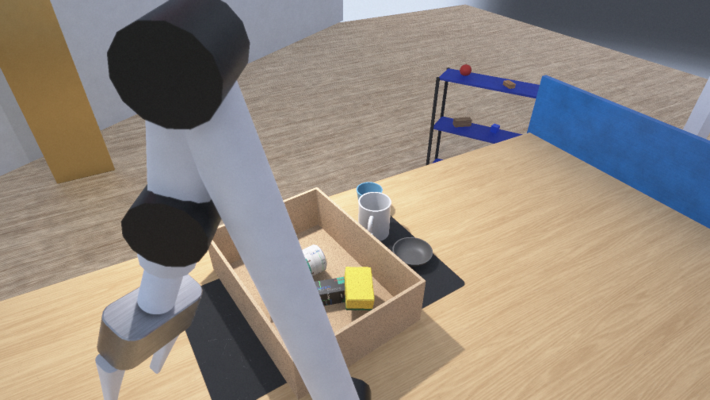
Question: between the bowl @ (413,251) and the sponge @ (358,288) which is further from camera
(A) the bowl
(B) the sponge
Answer: (A) the bowl

Question: How far off is the point at (284,171) from whoever took this picture?
(A) 1392 millimetres
(B) 2747 millimetres
Answer: (B) 2747 millimetres

Question: Can you measure the sponge @ (358,288) to the point at (150,233)?
(A) 371 millimetres
(B) 565 millimetres
Answer: (B) 565 millimetres

Question: Work out whether the mug @ (375,218) or the point at (619,181) is the more distant one.
(A) the mug @ (375,218)
(B) the point at (619,181)
Answer: (B) the point at (619,181)

Question: Find the depth of the point at (588,98).
(A) 1370 millimetres
(B) 809 millimetres
Answer: (A) 1370 millimetres

Question: Work out whether the point at (223,323) or the point at (150,233) is the more distant one.
(A) the point at (223,323)
(B) the point at (150,233)
Answer: (A) the point at (223,323)

Question: How far into the scene is the point at (559,325), counting from the camera?
(A) 584 millimetres
(B) 915 millimetres
Answer: (B) 915 millimetres

Question: distance camera the point at (113,222)
(A) 2328 millimetres
(B) 6837 millimetres
(C) 1359 millimetres
(D) 3990 millimetres
Answer: (A) 2328 millimetres

